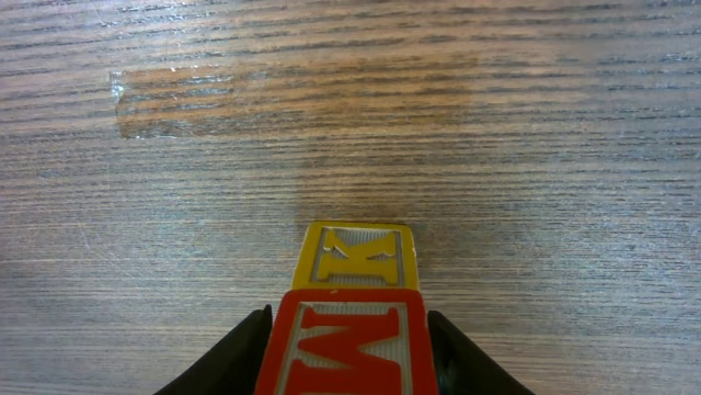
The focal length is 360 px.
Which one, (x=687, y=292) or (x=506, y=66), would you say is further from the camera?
(x=687, y=292)

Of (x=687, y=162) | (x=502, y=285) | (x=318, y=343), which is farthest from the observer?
(x=502, y=285)

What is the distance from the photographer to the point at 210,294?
125 mm

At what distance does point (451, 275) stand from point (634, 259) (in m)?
0.053

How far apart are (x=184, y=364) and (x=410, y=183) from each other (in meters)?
0.124

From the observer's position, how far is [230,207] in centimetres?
10.6

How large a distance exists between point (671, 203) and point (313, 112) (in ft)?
0.321

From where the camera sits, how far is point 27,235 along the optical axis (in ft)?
0.389

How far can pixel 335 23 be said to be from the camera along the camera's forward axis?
0.260 feet

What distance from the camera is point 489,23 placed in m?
0.077

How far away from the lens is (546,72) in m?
0.081

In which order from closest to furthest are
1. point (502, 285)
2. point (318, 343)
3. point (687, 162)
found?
point (318, 343) < point (687, 162) < point (502, 285)

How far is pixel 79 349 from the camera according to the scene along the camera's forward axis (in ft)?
0.488

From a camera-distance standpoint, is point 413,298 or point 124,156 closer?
point 413,298

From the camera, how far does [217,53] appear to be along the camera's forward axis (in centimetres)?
8.4

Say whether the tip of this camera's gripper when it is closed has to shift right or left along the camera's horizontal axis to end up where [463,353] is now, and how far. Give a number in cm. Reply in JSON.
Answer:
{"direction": "right", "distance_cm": 2.3}

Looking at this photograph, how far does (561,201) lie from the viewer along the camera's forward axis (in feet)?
0.315

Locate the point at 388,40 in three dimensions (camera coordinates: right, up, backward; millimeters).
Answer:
(9, 35, -80)

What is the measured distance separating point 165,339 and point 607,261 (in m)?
0.158

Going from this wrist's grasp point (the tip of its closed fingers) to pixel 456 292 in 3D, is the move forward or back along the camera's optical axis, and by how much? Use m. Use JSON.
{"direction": "forward", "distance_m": 0.021}

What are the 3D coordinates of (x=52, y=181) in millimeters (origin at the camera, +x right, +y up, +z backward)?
(-90, 5, -107)

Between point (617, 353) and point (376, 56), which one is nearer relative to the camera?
point (376, 56)

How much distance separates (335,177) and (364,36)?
0.119ft

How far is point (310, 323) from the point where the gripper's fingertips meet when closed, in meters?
0.028

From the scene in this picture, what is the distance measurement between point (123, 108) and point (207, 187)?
3.0cm

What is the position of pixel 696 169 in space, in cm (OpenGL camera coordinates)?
(8.8, 0.7, -8.9)

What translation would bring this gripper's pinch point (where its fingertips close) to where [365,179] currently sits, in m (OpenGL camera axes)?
(0.005, 0.040, -0.003)
